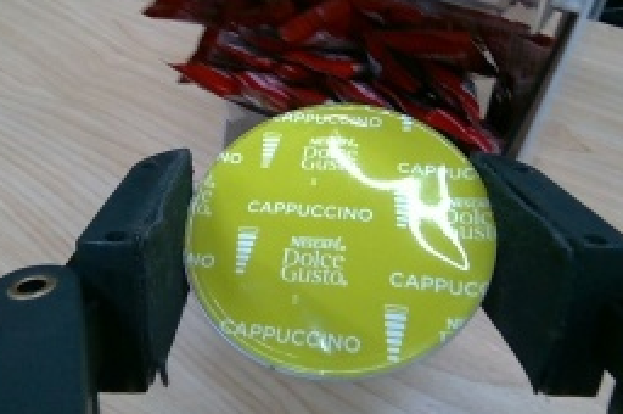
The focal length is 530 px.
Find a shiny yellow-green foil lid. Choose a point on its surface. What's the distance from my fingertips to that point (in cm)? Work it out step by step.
Where the fingertips would meet: pixel (325, 213), depth ≈ 11.2 cm
Shiny yellow-green foil lid: pixel (339, 239), depth ≈ 9.1 cm
Ahead = object depth - fingertip depth = 9.1 - 11.2 = -2.1 cm
Right of the fingertips ≈ 0.1 cm
Down from the fingertips ≈ 0.3 cm
Distance = sqrt(ahead^2 + right^2 + down^2) = sqrt((-2.1)^2 + 0.1^2 + 0.3^2) = 2.1 cm
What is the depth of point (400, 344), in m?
0.085
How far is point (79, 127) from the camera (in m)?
0.326
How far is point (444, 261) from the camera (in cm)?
8.9
